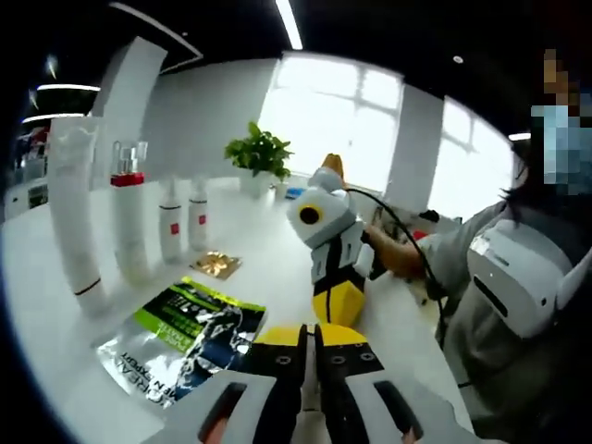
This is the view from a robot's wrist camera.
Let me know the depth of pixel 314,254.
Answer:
~250 mm.
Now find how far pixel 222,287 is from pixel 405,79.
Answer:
~3091 mm.
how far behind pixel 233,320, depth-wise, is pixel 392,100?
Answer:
~1827 mm.
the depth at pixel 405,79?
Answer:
~1818 mm.
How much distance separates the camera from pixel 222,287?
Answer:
~227 mm.
